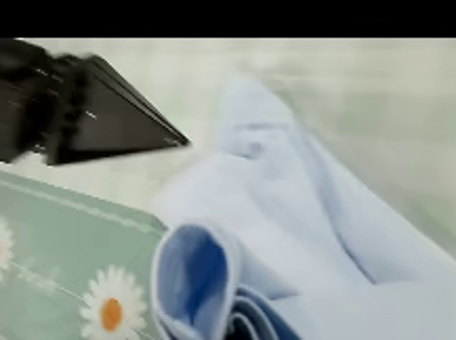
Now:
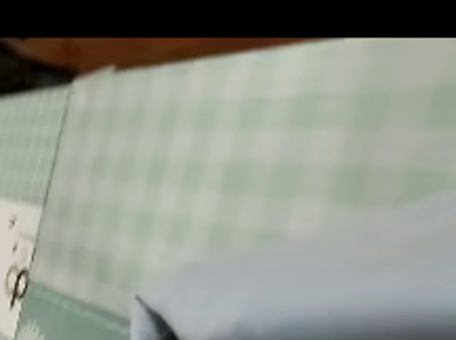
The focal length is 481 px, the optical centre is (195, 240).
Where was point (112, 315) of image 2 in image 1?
[104, 204]
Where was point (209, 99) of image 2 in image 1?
out of view
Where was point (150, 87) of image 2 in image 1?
out of view
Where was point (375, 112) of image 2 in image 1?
out of view
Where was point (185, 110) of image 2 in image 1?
out of view
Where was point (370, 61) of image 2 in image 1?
out of view
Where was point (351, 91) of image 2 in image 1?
out of view
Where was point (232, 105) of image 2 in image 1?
out of view
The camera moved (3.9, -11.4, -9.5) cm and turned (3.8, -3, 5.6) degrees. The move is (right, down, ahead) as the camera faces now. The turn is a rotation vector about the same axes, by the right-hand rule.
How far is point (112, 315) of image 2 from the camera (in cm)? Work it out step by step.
In image 1: (104, 204)
Lens distortion: small
Corrected for the turn = (104, 204) rotated by (-3.8, 3, -5.6) degrees = (129, 244)
Parallax in y = 244 - 315 = -71 px
Pixels from centre = 244 - 240 = 4 px
Depth = (focal length * move down - pixels from centre * move ahead) / parallax = (481 * (-11.4) - 4 * (-9.5)) / (-71) = (-5483.4 - (-38)) / (-71) = -5445.4 / (-71) = 76.7 cm
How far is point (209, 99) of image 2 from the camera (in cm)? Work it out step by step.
In image 1: out of view, so can't triangulate
Depth by eye ~ 66.9 cm
